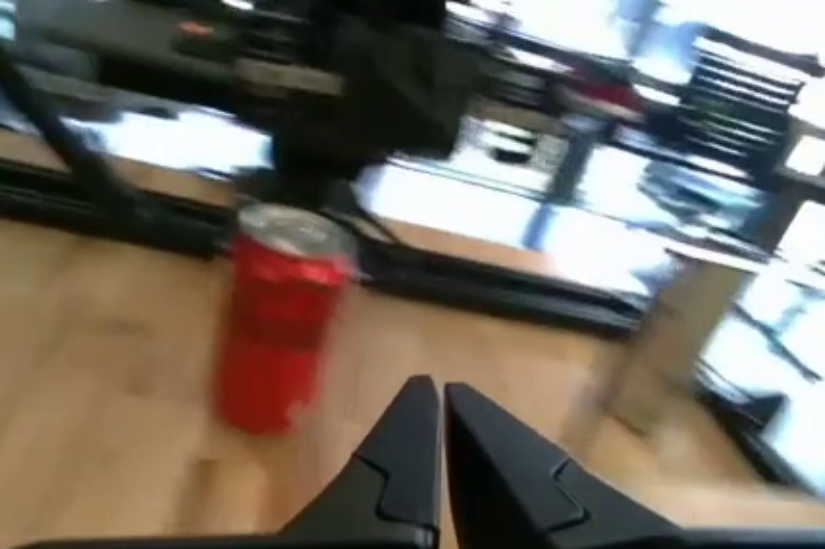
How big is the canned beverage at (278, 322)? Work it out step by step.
True span ~ 12.8 cm
Opposite edges: (253, 430), (304, 212)
Span in pixels = sqrt((304 - 253)**2 + (430 - 212)**2) = 224 px
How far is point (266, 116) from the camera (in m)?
0.341
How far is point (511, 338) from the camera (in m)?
0.559
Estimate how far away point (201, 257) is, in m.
0.531
